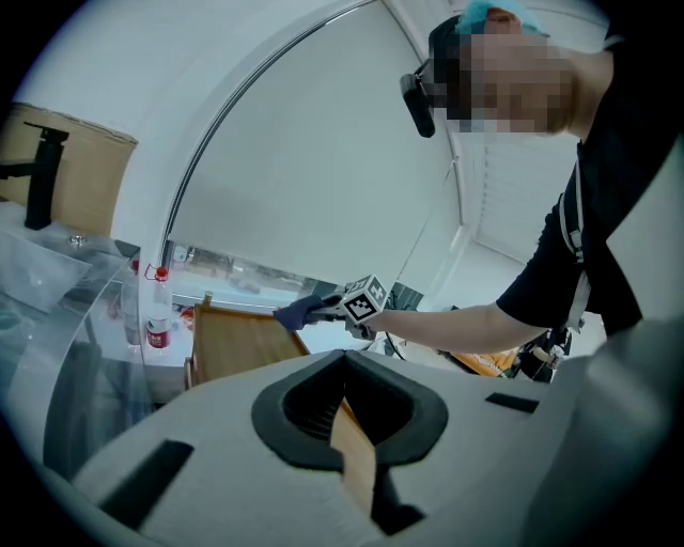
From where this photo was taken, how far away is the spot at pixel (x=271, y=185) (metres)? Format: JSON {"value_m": 0.556}
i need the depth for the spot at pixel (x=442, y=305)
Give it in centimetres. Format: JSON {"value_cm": 326.3}
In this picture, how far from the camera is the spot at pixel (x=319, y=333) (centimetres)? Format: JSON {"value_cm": 105.5}
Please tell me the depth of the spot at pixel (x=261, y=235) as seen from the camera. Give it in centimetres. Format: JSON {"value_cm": 61.5}
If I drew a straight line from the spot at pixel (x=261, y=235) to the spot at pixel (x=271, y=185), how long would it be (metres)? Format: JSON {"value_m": 0.205}
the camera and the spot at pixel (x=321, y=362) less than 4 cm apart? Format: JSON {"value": false}
